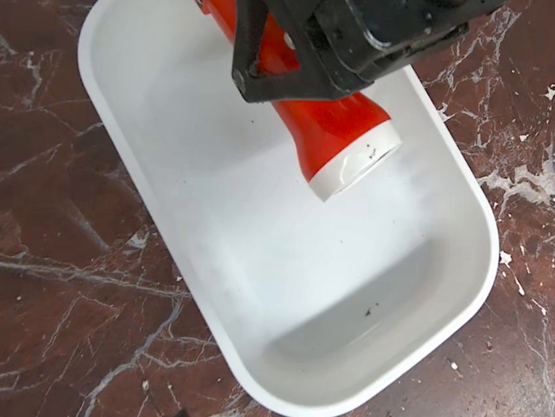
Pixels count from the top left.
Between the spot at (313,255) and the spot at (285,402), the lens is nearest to the spot at (285,402).
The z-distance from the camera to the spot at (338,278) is 29.6 centimetres.
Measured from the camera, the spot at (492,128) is 32.1 centimetres away.
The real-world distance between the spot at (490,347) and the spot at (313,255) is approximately 14.0 centimetres.
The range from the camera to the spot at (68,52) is 32.2 centimetres.
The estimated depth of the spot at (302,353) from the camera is 28.5 centimetres.
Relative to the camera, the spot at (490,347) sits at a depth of 29.0 centimetres.
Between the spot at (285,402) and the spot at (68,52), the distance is 24.8 centimetres.
